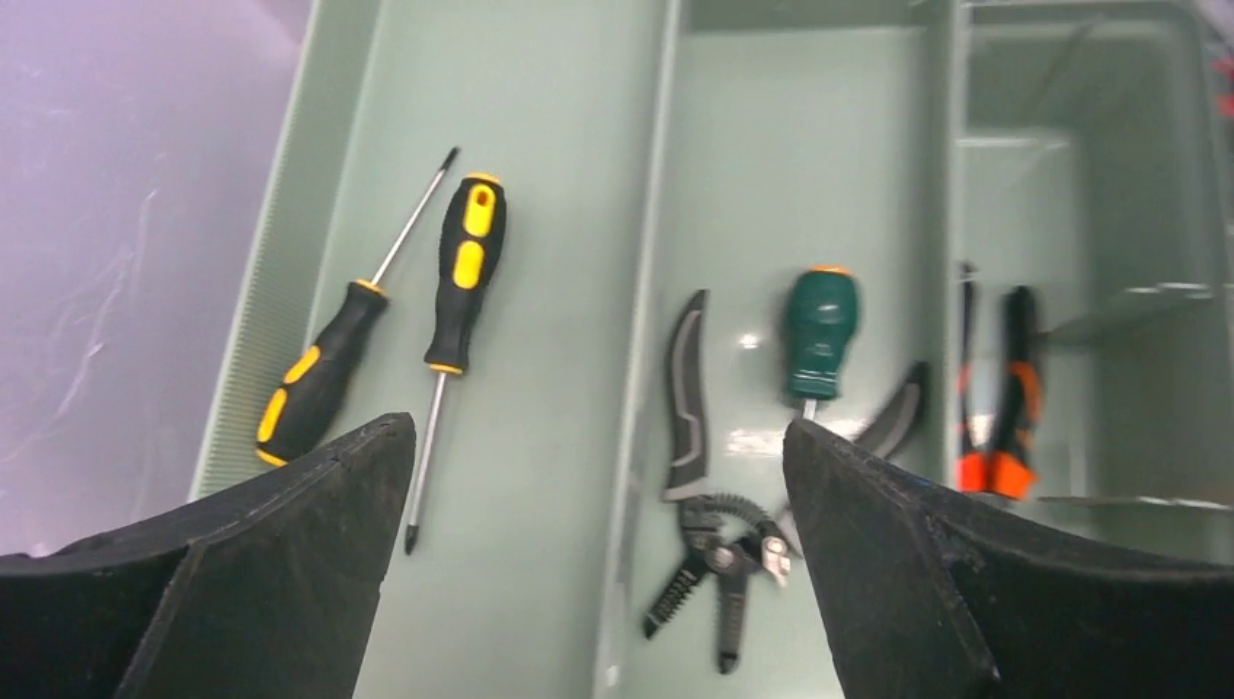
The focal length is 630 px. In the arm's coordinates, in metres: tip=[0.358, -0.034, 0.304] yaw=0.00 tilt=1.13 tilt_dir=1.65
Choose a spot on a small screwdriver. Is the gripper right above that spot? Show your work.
Small screwdriver: at (473, 229)
Where the gripper would land: (633, 456)
Gap right in the picture ≈ -0.067 m
Gap up in the picture ≈ 0.096 m
Picture right, in the arm's axes = (cos(yaw), sin(yaw)) = (cos(0.00), sin(0.00)) = (1.000, 0.000)
Picture up, in the arm's axes = (-sin(yaw), cos(yaw)) = (0.000, 1.000)
Move = gap right · picture right + gap up · picture up = -0.067 · (1.000, 0.000) + 0.096 · (0.000, 1.000) = (-0.067, 0.096) m
New position = tip + move = (0.358, -0.034) + (-0.067, 0.096) = (0.291, 0.062) m
Length of the move = √((-0.067)² + 0.096²) = 0.117 m
Lined up (within 0.02 m)? 0.117 ≥ 0.02, so no
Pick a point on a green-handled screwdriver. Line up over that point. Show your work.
Green-handled screwdriver: at (824, 306)
Where the gripper would land: (633, 456)
Gap right in the picture ≈ 0.079 m
Gap up in the picture ≈ 0.070 m
Picture right, in the arm's axes = (cos(yaw), sin(yaw)) = (cos(0.00), sin(0.00)) = (1.000, 0.000)
Picture up, in the arm's axes = (-sin(yaw), cos(yaw)) = (0.000, 1.000)
Move = gap right · picture right + gap up · picture up = 0.079 · (1.000, 0.000) + 0.070 · (0.000, 1.000) = (0.079, 0.070) m
New position = tip + move = (0.358, -0.034) + (0.079, 0.070) = (0.437, 0.036) m
Length of the move = √(0.079² + 0.070²) = 0.106 m
Lined up already (within 0.02 m)? 0.106 ≥ 0.02, so no
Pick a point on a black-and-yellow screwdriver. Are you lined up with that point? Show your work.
Black-and-yellow screwdriver: at (306, 401)
Where the gripper would land: (633, 456)
Gap right in the picture ≈ -0.135 m
Gap up in the picture ≈ 0.025 m
Picture right, in the arm's axes = (cos(yaw), sin(yaw)) = (cos(0.00), sin(0.00)) = (1.000, 0.000)
Picture up, in the arm's axes = (-sin(yaw), cos(yaw)) = (0.000, 1.000)
Move = gap right · picture right + gap up · picture up = -0.135 · (1.000, 0.000) + 0.025 · (0.000, 1.000) = (-0.135, 0.025) m
New position = tip + move = (0.358, -0.034) + (-0.135, 0.025) = (0.223, -0.009) m
Length of the move = √((-0.135)² + 0.025²) = 0.137 m
Lined up (within 0.02 m)? 0.137 ≥ 0.02, so no
